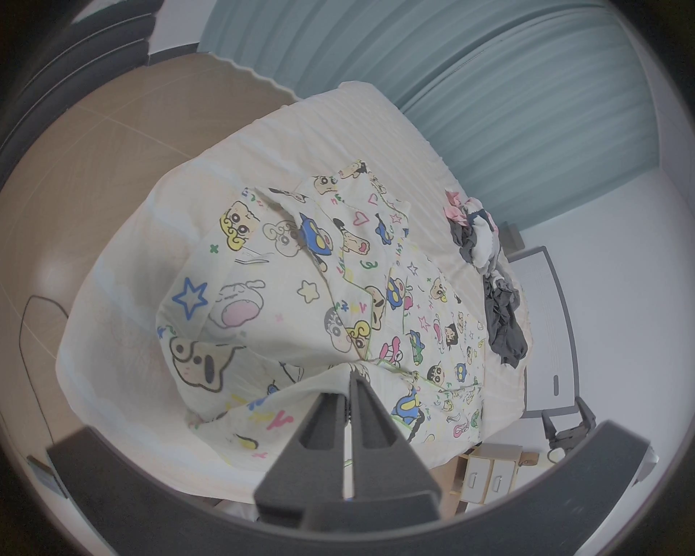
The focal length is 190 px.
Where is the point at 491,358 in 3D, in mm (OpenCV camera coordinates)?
(481, 270, 505)

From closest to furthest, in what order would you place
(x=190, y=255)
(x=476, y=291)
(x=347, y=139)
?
(x=190, y=255), (x=347, y=139), (x=476, y=291)

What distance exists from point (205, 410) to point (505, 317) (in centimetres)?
90.0

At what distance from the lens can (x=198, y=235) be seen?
0.134 metres

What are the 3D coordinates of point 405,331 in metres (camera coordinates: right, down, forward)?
(0.082, 0.074, 0.252)

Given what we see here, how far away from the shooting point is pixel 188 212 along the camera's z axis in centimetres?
13.2

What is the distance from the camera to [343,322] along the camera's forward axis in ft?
0.650

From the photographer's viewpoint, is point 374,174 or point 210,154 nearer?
point 210,154

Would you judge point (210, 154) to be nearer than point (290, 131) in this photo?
Yes

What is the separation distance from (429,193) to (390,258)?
40.7cm

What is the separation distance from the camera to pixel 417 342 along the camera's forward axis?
0.857 feet

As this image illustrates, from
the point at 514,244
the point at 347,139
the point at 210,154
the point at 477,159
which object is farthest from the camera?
the point at 514,244

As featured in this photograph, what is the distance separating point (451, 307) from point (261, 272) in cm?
37.3

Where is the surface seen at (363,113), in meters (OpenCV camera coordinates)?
(0.050, -0.520, 0.474)

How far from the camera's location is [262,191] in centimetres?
17.3

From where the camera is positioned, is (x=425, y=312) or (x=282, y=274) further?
(x=425, y=312)

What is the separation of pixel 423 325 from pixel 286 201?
0.264 meters

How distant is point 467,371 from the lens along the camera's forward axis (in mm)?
349

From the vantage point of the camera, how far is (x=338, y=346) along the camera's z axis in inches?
7.28

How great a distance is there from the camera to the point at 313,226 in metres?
0.191

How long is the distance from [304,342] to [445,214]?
0.612 m

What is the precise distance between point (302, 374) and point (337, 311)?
78mm

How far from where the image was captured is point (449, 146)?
3.726 feet
